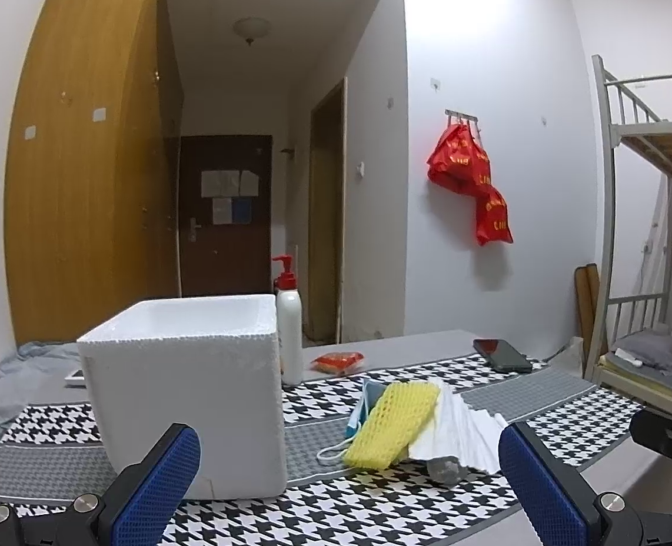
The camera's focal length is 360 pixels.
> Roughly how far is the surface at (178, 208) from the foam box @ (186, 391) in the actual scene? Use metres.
3.85
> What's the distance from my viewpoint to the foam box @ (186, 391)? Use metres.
0.26
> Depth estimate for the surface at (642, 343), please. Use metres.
1.23
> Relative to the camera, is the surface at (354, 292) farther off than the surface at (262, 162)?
no
